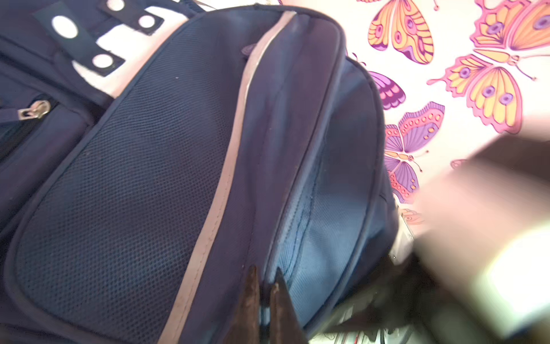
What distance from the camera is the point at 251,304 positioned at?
0.068 metres

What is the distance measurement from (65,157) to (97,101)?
44 millimetres

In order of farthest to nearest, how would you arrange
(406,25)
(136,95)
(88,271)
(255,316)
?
(406,25) > (136,95) > (88,271) > (255,316)

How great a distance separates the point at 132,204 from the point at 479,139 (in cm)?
69.9

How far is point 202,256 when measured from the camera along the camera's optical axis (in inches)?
4.58

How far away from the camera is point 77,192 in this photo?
11.3cm

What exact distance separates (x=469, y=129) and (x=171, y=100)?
658 millimetres

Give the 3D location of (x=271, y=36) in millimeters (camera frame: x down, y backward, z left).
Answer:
(-100, -157, -6)

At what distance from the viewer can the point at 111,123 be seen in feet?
0.419

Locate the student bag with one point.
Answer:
(149, 163)

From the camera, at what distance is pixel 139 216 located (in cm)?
11.7

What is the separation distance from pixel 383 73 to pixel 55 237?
26.71 inches

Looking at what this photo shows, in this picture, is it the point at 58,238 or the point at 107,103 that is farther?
the point at 107,103

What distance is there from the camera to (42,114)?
0.125 metres

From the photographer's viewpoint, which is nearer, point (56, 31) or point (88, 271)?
point (88, 271)

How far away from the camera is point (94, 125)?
13.7cm

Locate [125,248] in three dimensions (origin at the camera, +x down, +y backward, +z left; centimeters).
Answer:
(4.4, -11.1, 8.0)

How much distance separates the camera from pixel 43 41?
0.137 metres
